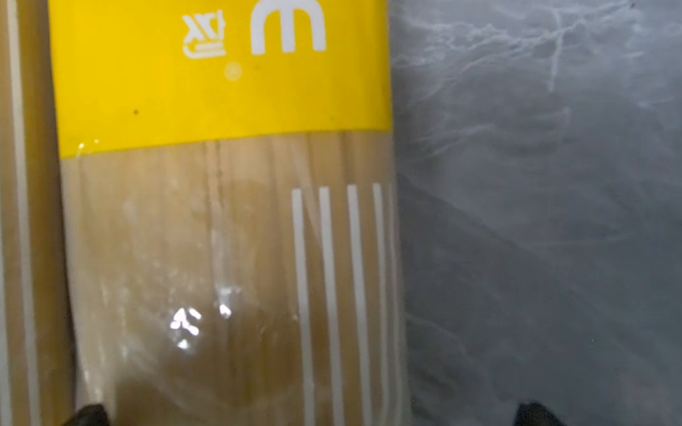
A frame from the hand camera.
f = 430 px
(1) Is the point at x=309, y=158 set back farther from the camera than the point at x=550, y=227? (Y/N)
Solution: N
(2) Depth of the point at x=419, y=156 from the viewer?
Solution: The camera is 115 mm from the point at x=419, y=156.
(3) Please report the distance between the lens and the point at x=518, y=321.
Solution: Roughly 118 mm.
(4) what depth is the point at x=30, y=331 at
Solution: Around 98 mm.
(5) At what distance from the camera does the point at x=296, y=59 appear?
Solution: About 86 mm from the camera.
